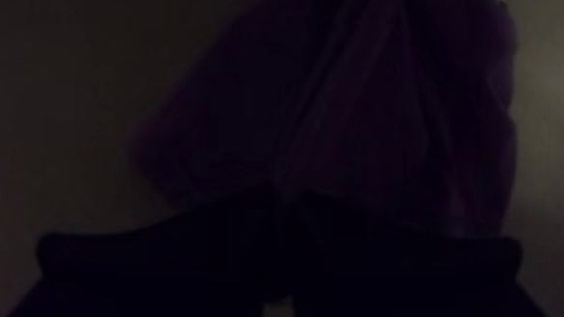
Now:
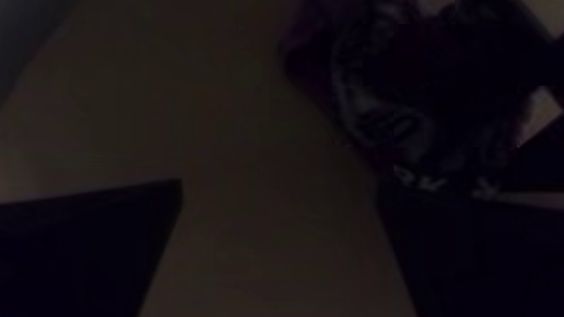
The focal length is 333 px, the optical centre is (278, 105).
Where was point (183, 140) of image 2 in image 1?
[68, 213]
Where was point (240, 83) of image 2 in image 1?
[147, 110]
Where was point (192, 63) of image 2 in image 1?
[64, 73]
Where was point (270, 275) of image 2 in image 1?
out of view
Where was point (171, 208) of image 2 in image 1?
on the gripper
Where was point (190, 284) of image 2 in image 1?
out of view
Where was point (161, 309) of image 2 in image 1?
out of view
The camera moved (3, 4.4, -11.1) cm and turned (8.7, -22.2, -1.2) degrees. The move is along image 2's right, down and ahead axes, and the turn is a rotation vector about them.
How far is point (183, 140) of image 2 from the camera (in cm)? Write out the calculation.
Same point in image 1: (68, 213)
Lens distortion: too large to triangulate
Estimated depth ≈ 26.2 cm
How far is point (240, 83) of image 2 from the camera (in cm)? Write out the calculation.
Same point in image 1: (147, 110)
Lens distortion: too large to triangulate
Estimated depth ≈ 27.4 cm
